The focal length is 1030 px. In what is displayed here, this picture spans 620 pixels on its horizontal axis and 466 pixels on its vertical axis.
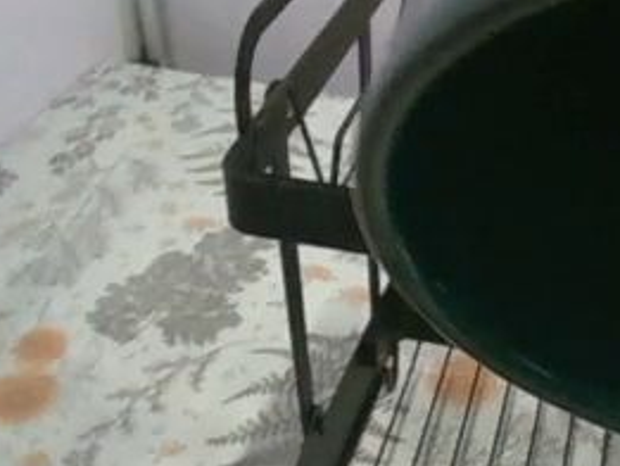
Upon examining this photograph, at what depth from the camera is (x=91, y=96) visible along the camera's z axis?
857 mm

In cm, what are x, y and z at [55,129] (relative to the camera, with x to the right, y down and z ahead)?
(-18.4, -7.4, 81.6)

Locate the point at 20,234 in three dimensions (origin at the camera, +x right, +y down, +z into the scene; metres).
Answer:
(-0.182, 0.003, 0.704)

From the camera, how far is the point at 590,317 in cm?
11.6

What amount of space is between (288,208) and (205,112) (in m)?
0.57

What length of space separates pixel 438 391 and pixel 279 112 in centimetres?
29.7

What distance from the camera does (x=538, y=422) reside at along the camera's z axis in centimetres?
53.3

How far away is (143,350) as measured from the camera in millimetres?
602

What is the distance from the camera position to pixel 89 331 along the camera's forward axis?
0.62m

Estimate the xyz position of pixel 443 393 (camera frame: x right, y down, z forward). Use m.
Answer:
(0.074, 0.088, 0.556)

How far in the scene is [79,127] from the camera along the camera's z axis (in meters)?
0.81

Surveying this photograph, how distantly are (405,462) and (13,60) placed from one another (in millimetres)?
450

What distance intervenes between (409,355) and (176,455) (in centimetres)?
14.2

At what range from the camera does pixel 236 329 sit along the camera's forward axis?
613 millimetres

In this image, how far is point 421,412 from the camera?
54.6 cm

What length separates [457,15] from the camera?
0.232 ft
